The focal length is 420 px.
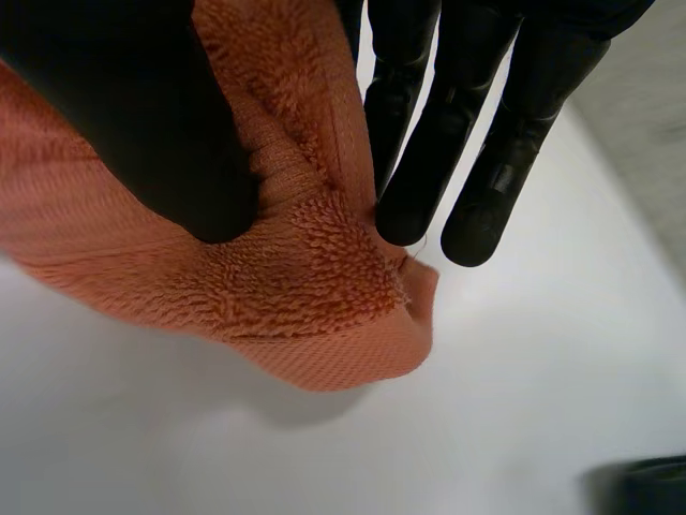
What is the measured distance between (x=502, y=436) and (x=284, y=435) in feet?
0.372

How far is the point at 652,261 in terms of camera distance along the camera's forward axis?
45.9 centimetres

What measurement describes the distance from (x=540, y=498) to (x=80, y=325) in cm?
20.4

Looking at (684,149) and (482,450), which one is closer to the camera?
(482,450)

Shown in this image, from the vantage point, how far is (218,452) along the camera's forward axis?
12.7 cm

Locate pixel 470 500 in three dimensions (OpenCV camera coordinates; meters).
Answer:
(0.053, 0.101, 0.171)

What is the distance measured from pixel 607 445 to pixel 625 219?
0.325m

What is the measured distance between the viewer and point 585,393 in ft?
0.830

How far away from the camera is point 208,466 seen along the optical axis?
12.4 centimetres

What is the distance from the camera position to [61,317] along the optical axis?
0.120 metres

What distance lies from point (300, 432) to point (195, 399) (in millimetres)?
38

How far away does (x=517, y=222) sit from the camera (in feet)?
0.994

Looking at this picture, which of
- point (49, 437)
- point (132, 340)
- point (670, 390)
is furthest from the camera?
point (670, 390)

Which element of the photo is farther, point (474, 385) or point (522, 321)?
point (522, 321)

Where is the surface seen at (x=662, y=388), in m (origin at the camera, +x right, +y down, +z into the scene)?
(0.247, 0.103, 0.319)

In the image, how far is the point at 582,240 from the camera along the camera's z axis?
0.360 meters

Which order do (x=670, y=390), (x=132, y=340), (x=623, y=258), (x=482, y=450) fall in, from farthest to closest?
(x=623, y=258) > (x=670, y=390) > (x=482, y=450) > (x=132, y=340)

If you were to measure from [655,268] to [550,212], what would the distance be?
0.207m

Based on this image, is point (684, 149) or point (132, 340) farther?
point (684, 149)

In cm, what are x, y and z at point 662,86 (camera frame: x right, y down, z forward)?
(34.9, -18.1, 45.1)

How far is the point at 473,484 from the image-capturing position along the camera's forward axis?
0.575ft

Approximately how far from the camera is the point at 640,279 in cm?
40.7

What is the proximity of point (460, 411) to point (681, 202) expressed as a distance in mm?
428
